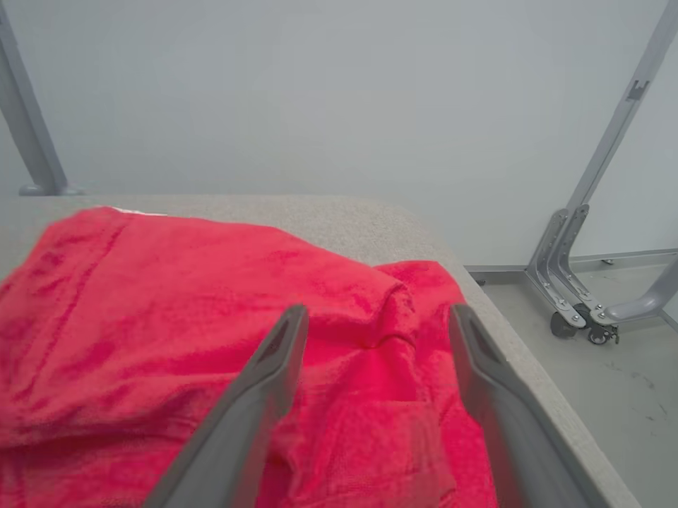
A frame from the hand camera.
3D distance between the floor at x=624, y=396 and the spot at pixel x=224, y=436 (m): 0.830
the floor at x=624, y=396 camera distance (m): 0.606
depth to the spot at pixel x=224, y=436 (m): 0.063
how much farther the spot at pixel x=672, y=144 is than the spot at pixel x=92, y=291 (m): 0.595
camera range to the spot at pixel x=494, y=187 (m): 0.735
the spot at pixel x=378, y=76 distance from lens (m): 0.587
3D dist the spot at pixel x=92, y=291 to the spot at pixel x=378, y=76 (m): 0.566
